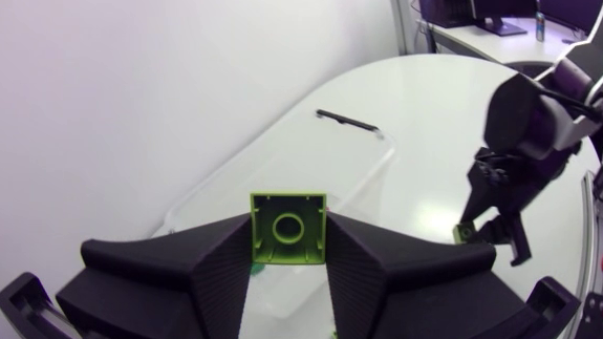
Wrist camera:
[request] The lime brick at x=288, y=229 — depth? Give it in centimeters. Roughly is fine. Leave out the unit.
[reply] 10
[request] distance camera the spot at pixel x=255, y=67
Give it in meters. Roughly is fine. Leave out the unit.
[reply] 0.62
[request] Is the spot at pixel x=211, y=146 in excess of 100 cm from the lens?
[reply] no
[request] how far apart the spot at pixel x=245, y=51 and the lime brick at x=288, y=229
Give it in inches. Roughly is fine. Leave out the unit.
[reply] 24
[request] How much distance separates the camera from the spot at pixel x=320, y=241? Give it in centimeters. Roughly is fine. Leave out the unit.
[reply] 10
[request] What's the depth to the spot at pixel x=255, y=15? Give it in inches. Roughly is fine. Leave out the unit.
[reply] 22
